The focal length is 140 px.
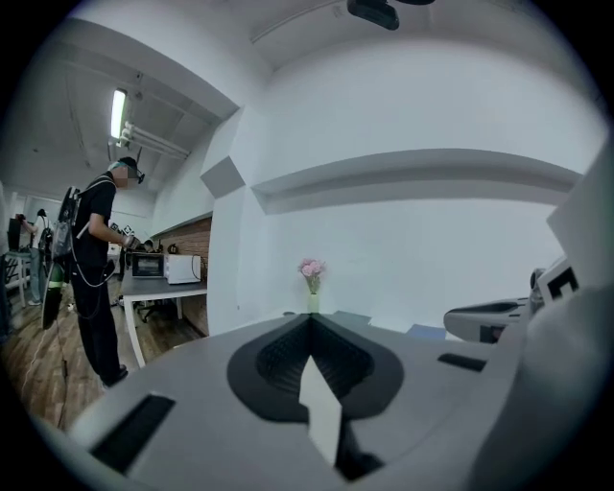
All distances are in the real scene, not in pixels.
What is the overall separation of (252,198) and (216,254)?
0.439 m

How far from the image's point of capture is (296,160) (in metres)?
0.645

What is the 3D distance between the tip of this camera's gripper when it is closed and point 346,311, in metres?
0.618

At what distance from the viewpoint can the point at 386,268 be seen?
0.583 m

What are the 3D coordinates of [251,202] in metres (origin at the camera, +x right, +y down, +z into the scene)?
(-0.341, -0.262, 0.816)

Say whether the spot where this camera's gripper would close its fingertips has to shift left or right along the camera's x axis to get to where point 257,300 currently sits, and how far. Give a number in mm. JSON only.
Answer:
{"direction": "left", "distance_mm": 331}

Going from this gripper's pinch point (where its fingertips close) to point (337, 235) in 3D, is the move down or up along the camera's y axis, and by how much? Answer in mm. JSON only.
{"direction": "up", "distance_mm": 107}

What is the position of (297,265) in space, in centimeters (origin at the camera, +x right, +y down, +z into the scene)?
(-6.0, 10.4, 78.8)

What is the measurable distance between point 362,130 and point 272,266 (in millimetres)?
847

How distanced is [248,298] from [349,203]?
771mm

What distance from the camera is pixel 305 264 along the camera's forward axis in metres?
0.596

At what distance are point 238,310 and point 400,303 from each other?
2.686 feet

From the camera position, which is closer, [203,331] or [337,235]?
[337,235]

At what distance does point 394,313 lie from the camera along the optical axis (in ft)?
1.787

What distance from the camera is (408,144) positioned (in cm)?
41.7

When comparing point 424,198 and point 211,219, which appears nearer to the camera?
point 424,198

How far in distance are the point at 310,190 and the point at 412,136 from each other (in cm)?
55.4

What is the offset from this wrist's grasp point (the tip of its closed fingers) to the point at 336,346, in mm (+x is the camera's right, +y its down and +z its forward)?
(8, 7, -34)

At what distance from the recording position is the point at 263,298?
0.891 metres

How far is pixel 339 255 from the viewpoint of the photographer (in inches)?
27.01

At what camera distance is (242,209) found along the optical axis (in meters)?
0.765

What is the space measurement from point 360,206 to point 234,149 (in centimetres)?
75.5

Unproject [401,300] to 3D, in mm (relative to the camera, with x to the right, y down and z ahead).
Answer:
(398, 234, 538)

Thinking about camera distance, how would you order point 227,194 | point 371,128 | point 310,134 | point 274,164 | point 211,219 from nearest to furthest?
point 371,128 → point 310,134 → point 274,164 → point 227,194 → point 211,219

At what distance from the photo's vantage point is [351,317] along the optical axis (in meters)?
0.583

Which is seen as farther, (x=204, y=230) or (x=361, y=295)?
(x=204, y=230)

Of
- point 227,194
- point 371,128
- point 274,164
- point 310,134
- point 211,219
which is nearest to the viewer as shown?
point 371,128
